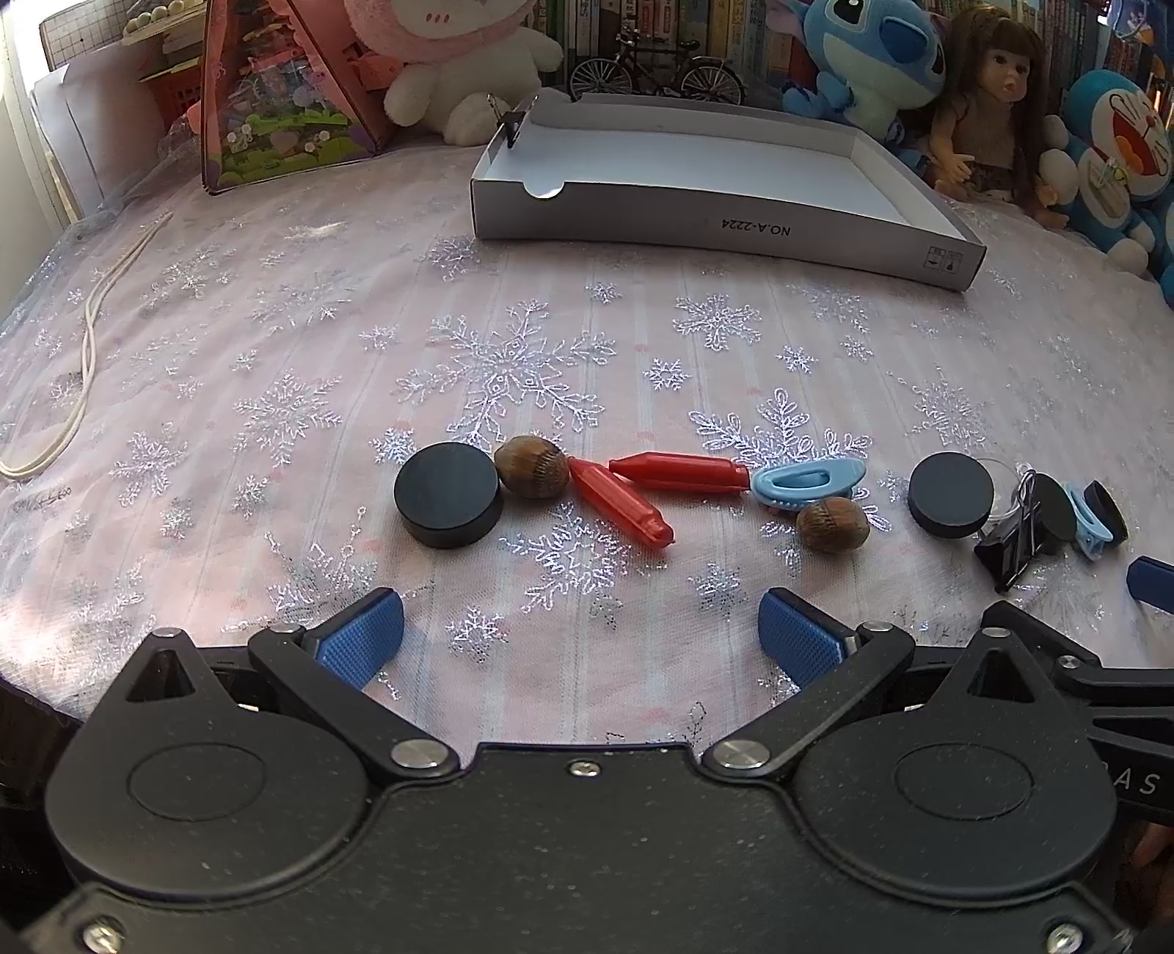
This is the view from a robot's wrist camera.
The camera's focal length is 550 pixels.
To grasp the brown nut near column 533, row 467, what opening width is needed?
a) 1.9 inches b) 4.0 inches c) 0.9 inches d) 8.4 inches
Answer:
c
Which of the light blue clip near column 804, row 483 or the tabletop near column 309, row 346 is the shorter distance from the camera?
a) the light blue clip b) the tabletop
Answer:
a
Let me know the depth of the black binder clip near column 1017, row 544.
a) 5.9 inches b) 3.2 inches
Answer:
a
